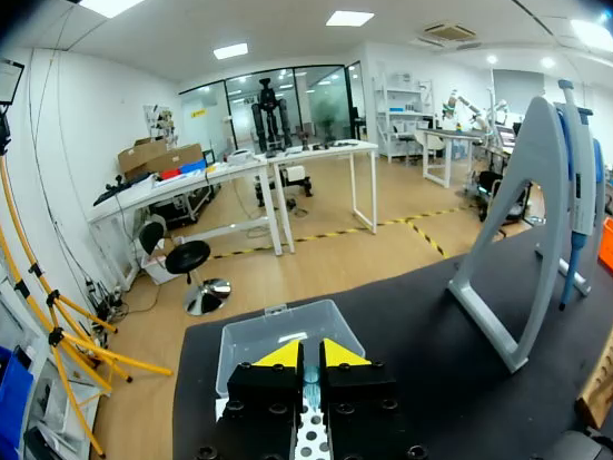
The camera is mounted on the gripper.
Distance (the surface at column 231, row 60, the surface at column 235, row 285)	4.82 m.
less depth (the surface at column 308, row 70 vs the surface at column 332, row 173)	The surface at column 332, row 173.
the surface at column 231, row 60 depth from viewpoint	3.94 m.
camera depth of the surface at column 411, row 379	0.19 m.
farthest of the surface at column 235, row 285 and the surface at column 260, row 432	The surface at column 235, row 285.
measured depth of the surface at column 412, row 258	1.59 m.
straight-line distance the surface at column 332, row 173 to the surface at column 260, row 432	3.89 m.
